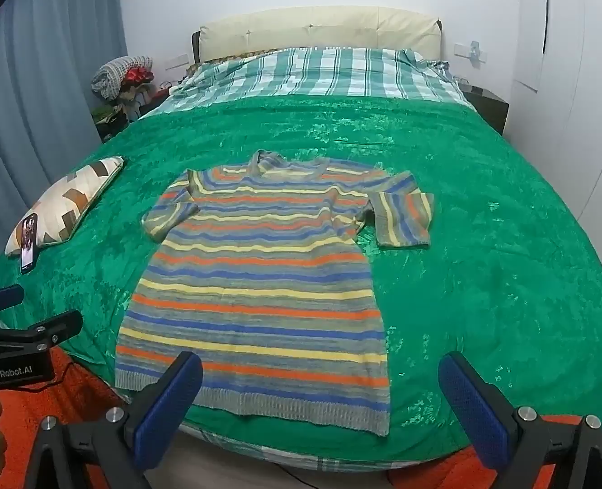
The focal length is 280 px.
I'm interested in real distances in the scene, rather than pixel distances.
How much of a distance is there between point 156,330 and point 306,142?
1.926ft

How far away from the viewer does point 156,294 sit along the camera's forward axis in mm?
374

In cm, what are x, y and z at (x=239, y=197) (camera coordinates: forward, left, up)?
(52.8, 11.8, 9.2)

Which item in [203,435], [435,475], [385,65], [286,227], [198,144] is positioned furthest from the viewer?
[385,65]

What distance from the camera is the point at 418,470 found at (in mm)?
263

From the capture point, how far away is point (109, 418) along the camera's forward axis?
61 millimetres

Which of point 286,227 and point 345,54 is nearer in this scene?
point 286,227

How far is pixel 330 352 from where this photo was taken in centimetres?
30.2

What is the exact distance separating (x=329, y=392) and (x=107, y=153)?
1.25 metres

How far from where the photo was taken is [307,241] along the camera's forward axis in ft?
1.40

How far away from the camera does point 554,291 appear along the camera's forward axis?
309 millimetres

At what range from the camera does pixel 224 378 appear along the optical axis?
299 millimetres

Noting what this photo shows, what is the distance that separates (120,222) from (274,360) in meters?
0.47

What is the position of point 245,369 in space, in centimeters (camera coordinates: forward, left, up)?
(30.1, 6.7, -14.5)

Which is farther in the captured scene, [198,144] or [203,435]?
[198,144]

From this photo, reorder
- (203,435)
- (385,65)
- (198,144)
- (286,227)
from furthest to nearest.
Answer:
(385,65)
(198,144)
(286,227)
(203,435)

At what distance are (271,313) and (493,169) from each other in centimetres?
65.2

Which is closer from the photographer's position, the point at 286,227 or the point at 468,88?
the point at 286,227

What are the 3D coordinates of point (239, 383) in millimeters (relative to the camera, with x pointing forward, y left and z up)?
(294, 75, -161)

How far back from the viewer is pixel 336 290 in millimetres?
357

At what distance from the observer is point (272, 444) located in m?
0.28

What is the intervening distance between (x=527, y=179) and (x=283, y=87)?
124.5 cm

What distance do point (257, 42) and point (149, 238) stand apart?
5.677 feet
